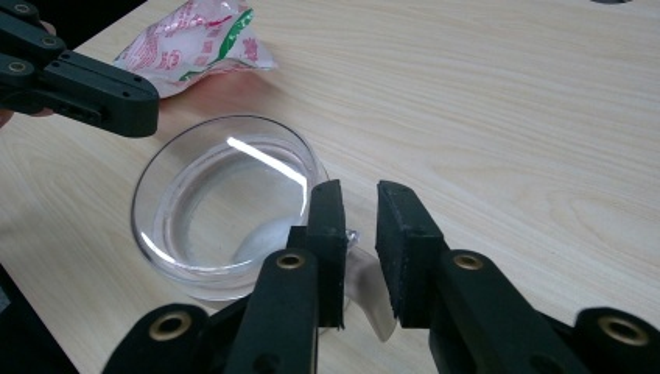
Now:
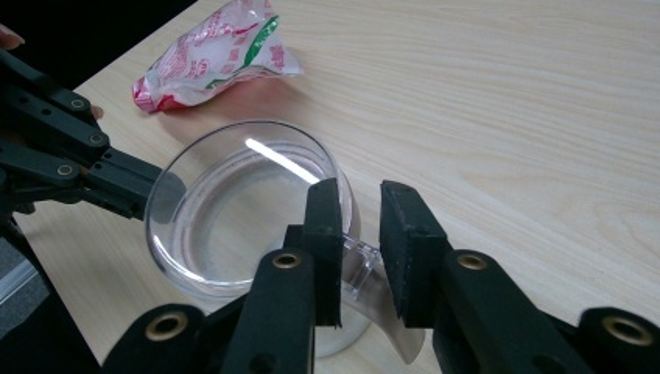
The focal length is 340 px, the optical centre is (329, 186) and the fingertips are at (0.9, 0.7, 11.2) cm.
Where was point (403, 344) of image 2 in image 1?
[379, 321]
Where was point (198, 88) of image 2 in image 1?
[171, 79]
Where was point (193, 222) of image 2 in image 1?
[174, 212]
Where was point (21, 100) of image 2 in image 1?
out of view
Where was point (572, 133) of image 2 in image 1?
[528, 127]
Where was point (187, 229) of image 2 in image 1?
[168, 220]
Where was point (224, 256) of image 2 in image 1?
[207, 244]
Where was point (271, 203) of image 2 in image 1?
[246, 194]
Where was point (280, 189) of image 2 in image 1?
[256, 180]
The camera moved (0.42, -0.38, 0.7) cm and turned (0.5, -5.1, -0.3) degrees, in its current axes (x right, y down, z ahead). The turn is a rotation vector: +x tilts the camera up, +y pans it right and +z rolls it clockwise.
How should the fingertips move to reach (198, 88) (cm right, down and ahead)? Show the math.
Match in image 1: (171, 79)
Lens distortion: small
Corrected for the turn = (171, 79) rotated by (-0.5, 5.1, 0.3) degrees = (207, 85)
Parallax in x = 207 - 198 = 9 px, too small to triangulate
Depth by eye ≈ 28.4 cm
Right of the camera = (x - centre x) · depth / focal length = (198 - 329) · 28.4 / 340 = -10.9 cm
Down from the camera = (y - centre y) · depth / focal length = (88 - 186) · 28.4 / 340 = -8.2 cm
From the fingertips = (right, down, depth) - fingertips = (-10.9, -8.2, 28.4) - (0.9, 0.7, 11.2) = (-11.8, -8.9, 17.2) cm
Would the fingertips close on that exact spot? no
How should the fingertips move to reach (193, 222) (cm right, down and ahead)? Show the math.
Match in image 1: (174, 212)
Lens distortion: small
Corrected for the turn = (174, 212) rotated by (-0.5, 5.1, 0.3) degrees = (209, 213)
Parallax in x = 209 - 193 = 16 px
Pixels from centre = 209 - 329 = -120 px
Depth = (focal length · move right - pixels from centre · move ahead) / parallax = (340 · 0.42 - (-120) · 0.7) / 16 = (142.8 - (-84)) / 16 = 226.8 / 16 = 14.2 cm
Right of the camera = (x - centre x) · depth / focal length = (193 - 329) · 14.2 / 340 = -5.7 cm
Down from the camera = (y - centre y) · depth / focal length = (222 - 186) · 14.2 / 340 = 1.5 cm
From the fingertips = (right, down, depth) - fingertips = (-5.7, 1.5, 14.2) - (0.9, 0.7, 11.2) = (-6.6, 0.8, 3.0) cm
Would the fingertips close on that exact spot? no
